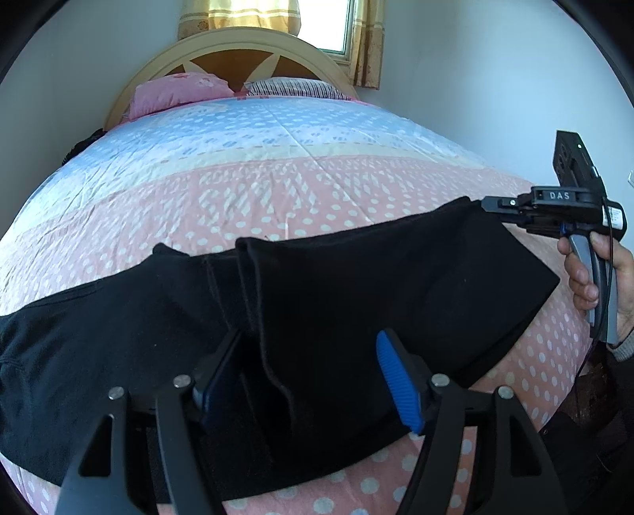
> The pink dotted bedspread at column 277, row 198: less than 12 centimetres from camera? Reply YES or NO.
NO
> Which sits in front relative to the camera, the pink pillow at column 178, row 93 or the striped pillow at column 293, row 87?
pink pillow
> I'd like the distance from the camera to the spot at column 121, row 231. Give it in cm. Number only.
20.4
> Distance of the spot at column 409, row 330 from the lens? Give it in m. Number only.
0.130
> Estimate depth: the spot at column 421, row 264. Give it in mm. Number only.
160
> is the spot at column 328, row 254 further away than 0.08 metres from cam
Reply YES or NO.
YES
